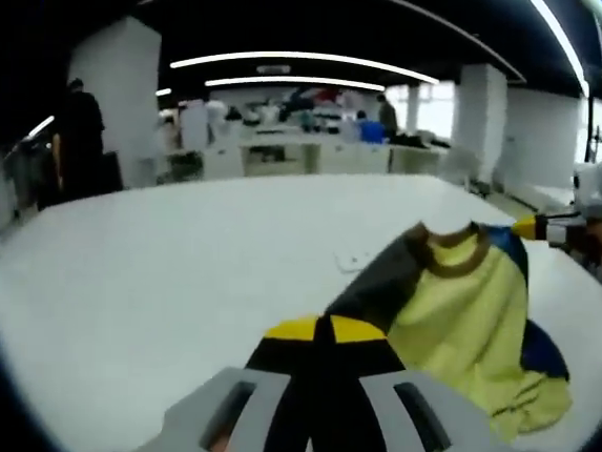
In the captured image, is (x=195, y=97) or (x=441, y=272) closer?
(x=441, y=272)

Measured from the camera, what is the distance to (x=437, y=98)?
12.802 feet

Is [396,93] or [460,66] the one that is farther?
[396,93]

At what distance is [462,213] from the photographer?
0.571 m

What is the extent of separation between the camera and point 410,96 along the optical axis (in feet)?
15.593

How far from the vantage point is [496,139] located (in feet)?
8.659

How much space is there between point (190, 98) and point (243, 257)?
5.808 m

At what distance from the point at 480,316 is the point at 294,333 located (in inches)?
7.95

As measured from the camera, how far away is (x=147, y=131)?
166.1 cm

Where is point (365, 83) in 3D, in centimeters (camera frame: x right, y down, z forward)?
(169.0, -395.4, 509.4)

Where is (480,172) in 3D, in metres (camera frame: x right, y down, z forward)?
(3.094, -0.926, 2.870)

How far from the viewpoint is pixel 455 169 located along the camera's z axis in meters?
2.040

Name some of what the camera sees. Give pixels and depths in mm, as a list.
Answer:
- lifted yellow garment (471, 322): 159 mm
- white bench (166, 280): 325 mm

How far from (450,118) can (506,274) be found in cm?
517.0

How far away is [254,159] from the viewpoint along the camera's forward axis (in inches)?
173.90

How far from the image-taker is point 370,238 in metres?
0.452

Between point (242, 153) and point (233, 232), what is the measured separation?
5.598 ft

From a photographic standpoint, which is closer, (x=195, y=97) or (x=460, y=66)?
(x=460, y=66)
